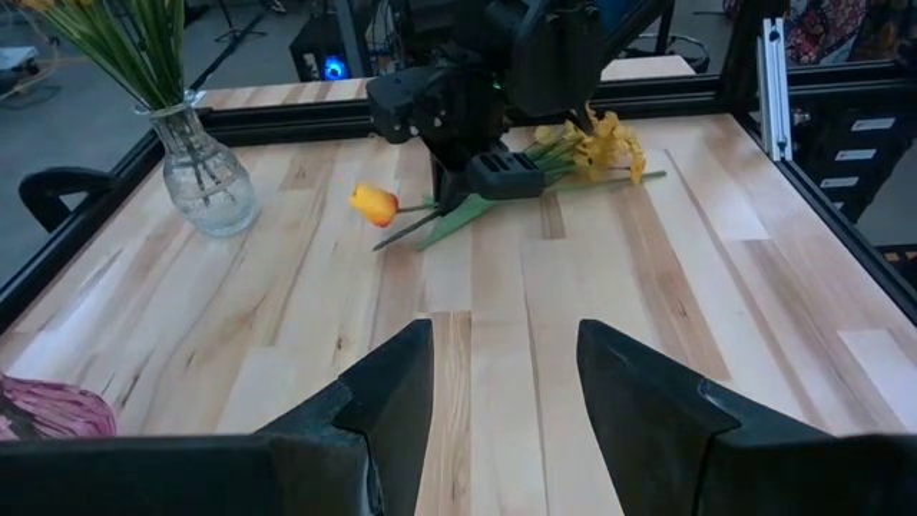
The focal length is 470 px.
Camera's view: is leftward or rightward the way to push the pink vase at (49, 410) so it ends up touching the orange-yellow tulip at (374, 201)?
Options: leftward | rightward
rightward
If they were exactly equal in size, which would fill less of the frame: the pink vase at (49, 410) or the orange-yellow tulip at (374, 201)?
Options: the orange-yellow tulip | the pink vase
the orange-yellow tulip
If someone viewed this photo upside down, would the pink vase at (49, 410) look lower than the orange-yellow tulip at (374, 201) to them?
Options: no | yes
no
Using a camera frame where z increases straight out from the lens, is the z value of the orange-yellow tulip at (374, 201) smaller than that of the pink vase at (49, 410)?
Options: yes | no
no
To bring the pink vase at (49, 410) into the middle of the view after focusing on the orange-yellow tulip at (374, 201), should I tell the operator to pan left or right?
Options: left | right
left
